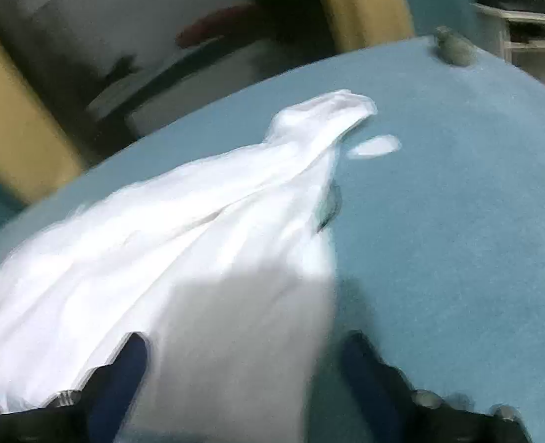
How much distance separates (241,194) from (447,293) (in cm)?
14.8

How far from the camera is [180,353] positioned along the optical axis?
0.475 feet

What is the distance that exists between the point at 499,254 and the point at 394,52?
0.32m

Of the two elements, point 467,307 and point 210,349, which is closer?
point 467,307

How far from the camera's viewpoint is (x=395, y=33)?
1.841 ft

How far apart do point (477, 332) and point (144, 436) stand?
0.540 ft

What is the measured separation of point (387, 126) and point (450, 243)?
0.13m

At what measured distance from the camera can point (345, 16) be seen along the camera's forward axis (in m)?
0.59

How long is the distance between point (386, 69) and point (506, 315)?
0.30 m

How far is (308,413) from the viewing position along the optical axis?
10.5cm

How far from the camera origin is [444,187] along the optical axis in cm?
16.4

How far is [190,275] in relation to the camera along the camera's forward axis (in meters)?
0.18

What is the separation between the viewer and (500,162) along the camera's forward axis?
0.16 meters

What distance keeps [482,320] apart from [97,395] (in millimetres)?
145

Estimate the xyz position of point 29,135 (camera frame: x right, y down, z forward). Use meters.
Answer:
(-0.468, -0.190, 0.442)

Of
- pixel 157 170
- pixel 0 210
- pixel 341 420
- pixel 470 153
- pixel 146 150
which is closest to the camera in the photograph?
pixel 341 420

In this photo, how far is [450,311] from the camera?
11.3cm

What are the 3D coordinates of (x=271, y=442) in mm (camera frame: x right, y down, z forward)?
(1, 89, 100)

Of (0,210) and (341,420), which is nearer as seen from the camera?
(341,420)

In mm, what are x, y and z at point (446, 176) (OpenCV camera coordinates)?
(110, -31, 169)

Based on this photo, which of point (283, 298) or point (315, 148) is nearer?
point (283, 298)

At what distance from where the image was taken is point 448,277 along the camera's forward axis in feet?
0.41

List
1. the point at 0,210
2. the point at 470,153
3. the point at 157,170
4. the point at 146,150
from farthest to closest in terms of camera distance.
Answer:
the point at 0,210
the point at 146,150
the point at 157,170
the point at 470,153
